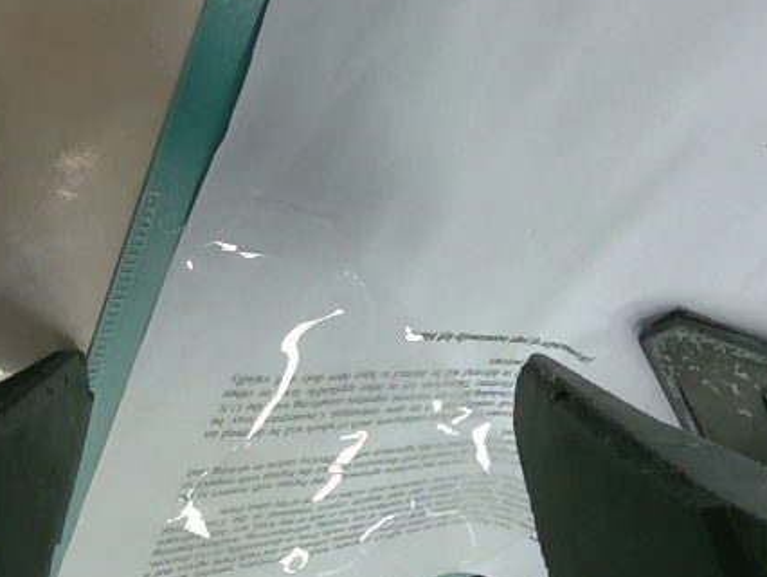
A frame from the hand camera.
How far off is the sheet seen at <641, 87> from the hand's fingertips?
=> about 10.9 cm
